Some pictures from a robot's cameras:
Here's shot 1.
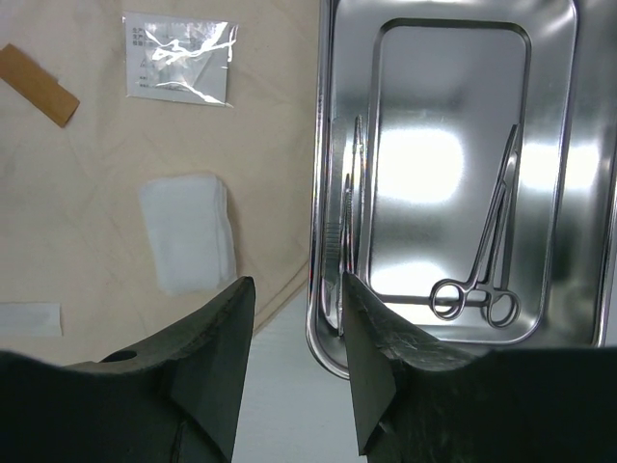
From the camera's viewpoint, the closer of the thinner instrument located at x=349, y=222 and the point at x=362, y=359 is the point at x=362, y=359.
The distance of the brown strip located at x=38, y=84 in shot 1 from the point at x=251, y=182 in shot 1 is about 150 millimetres.
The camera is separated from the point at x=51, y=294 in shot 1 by 254 millimetres.
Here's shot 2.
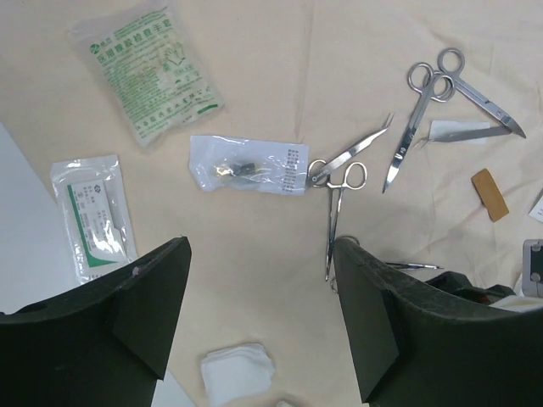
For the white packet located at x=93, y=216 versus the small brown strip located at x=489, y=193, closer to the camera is the white packet.
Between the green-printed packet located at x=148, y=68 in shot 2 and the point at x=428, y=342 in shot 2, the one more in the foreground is the point at x=428, y=342 in shot 2.
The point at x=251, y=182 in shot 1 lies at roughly 239 millimetres from the camera.
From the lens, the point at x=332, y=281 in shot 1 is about 242 millimetres away.
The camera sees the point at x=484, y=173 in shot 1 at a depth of 234 millimetres.
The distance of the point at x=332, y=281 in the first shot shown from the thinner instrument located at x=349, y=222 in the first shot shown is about 39 millimetres.
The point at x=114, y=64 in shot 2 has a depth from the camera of 274 millimetres.
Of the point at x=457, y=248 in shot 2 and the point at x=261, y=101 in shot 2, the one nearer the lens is the point at x=261, y=101 in shot 2.
